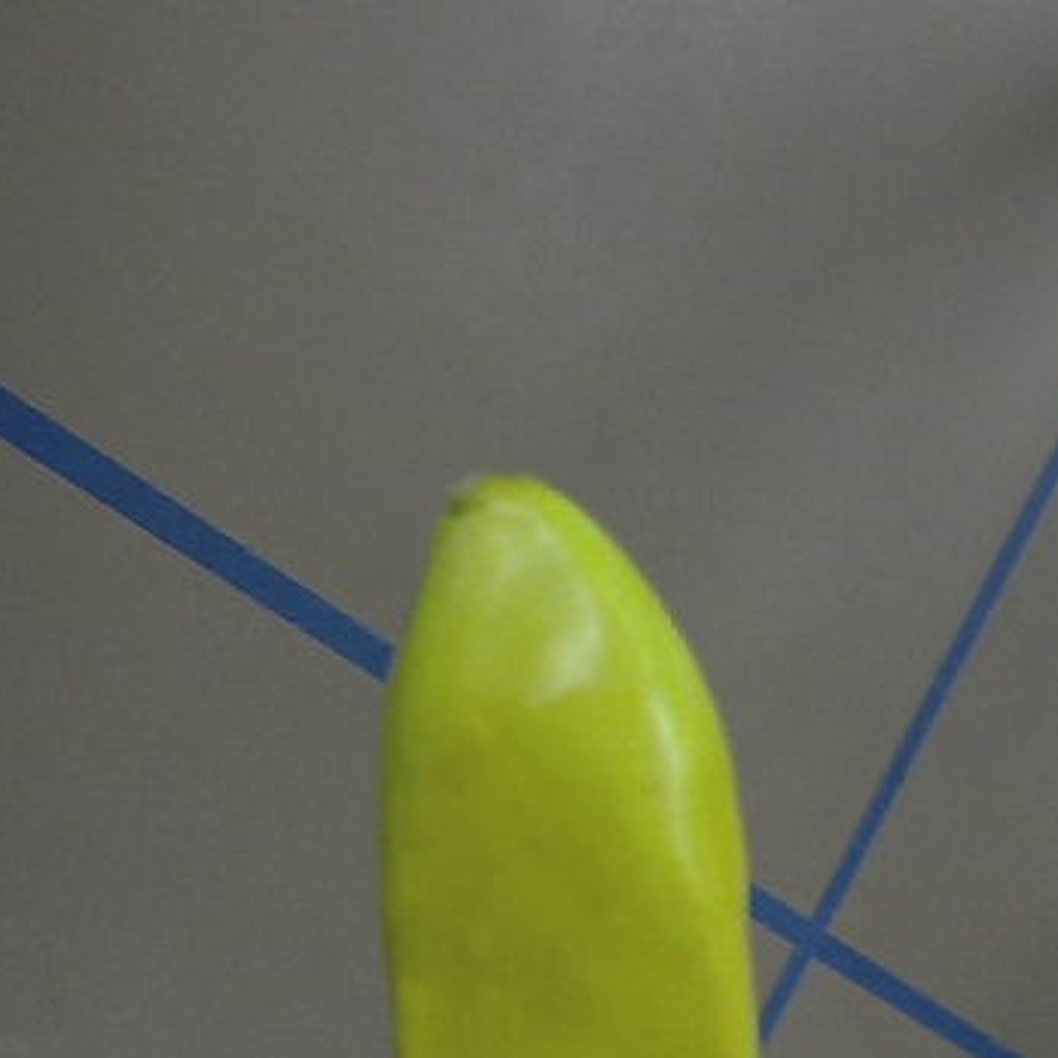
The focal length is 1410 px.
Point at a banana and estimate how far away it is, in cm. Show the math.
Pixel: (568, 858)
Opposite edges: (386, 852), (739, 829)
Size in pixels = √((739 - 386)² + (852 - 829)²) = 354 px
Real size ≈ 3.8 cm
Depth = focal length × real size / size in pixels = 1410 × 3.8 / 354 = 15.1 cm
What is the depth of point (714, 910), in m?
0.144
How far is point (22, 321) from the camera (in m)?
0.323
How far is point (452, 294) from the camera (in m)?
0.375
